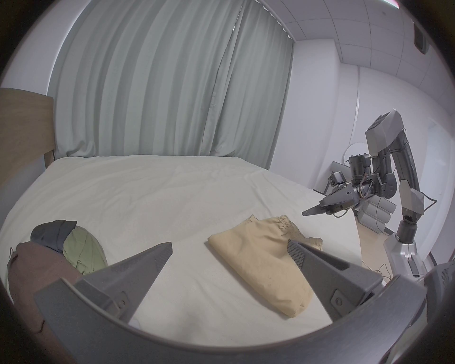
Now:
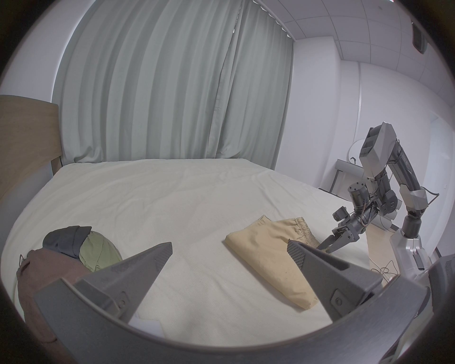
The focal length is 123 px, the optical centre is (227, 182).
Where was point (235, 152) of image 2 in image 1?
[230, 150]
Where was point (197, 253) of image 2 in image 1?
[180, 253]
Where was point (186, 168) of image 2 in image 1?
[178, 165]
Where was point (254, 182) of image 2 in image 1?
[246, 181]
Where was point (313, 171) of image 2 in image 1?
[307, 173]
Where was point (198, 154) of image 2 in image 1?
[192, 151]
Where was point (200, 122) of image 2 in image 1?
[195, 119]
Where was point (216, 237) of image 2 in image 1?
[201, 236]
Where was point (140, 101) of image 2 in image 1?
[135, 96]
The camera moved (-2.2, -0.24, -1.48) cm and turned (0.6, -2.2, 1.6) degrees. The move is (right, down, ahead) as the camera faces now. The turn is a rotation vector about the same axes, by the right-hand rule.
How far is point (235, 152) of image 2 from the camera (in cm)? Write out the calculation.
Match in image 1: (230, 150)
Lens distortion: small
Without the rotation = (230, 150) rotated by (-0.6, 2.2, -1.6) degrees = (234, 151)
Shift in x = 234 - 235 = -1 px, too small to triangulate
Depth ≈ 154.7 cm
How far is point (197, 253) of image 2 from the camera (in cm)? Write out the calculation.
Match in image 1: (180, 253)
Lens distortion: too large to triangulate
Depth ≈ 26.7 cm
